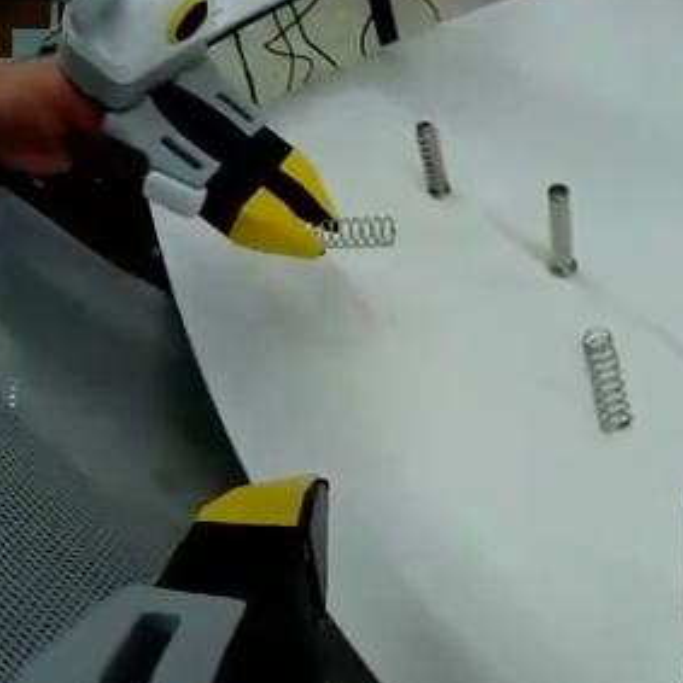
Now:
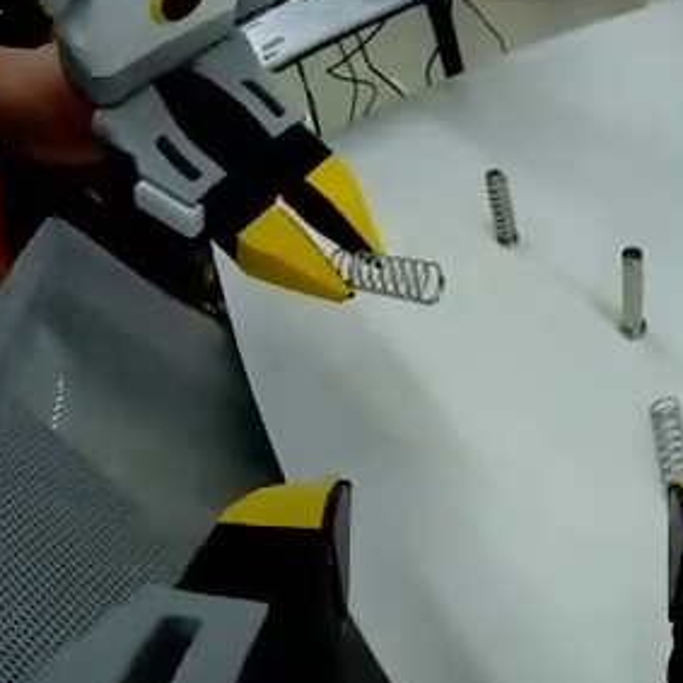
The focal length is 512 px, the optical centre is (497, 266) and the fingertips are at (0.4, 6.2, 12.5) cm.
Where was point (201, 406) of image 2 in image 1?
[143, 367]
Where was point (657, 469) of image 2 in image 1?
[592, 399]
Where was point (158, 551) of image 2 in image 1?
[104, 513]
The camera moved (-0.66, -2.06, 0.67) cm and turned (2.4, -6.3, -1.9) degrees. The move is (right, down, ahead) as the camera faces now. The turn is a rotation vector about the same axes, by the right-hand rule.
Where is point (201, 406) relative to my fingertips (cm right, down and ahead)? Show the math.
Match in image 1: (143, 367)
Lens distortion: too large to triangulate
Depth by eye ≈ 29.7 cm
Right of the camera ≈ -20.1 cm
Down from the camera ≈ 9.5 cm
Offset = (right, down, depth) − fingertips = (-20.1, 9.5, 29.7) − (0.4, 6.2, 12.5) = (-20.5, 3.3, 17.2) cm
If I closed now, would that point be between the fingertips? no
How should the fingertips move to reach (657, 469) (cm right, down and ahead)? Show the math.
Match in image 1: (592, 399)
Lens distortion: too large to triangulate
Depth by eye ≈ 22.4 cm
Right of the camera ≈ 7.7 cm
Down from the camera ≈ 9.7 cm
Offset = (right, down, depth) − fingertips = (7.7, 9.7, 22.4) − (0.4, 6.2, 12.5) = (7.3, 3.5, 9.9) cm
If I closed now, would that point be between the fingertips? no
